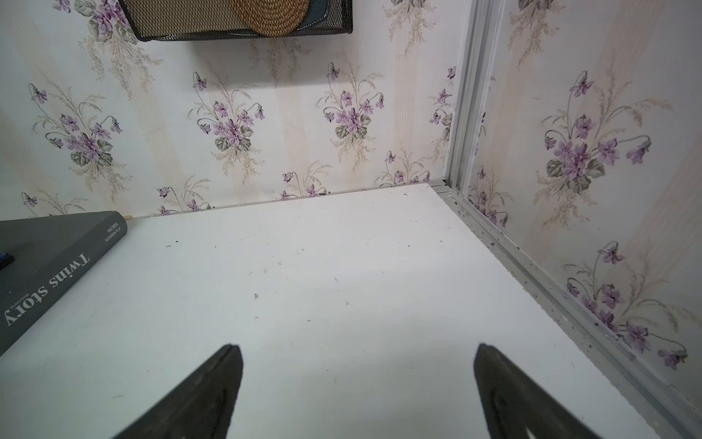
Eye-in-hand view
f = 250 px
> Roughly how much farther back than the spot at pixel 622,232 is the spot at pixel 412,79?
18.4 centimetres
> Distance from camera: which is greater, the spot at pixel 609,29 or the spot at pixel 452,35?
The spot at pixel 452,35
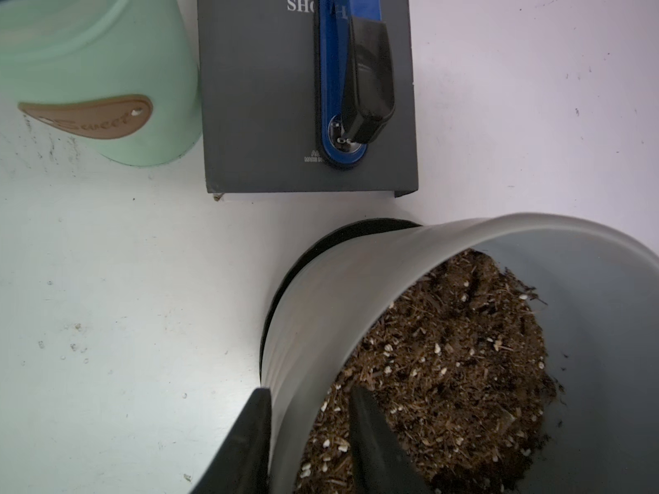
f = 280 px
> Distance from camera: which is greater, the spot at pixel 437,126 or the spot at pixel 465,408?
The spot at pixel 437,126
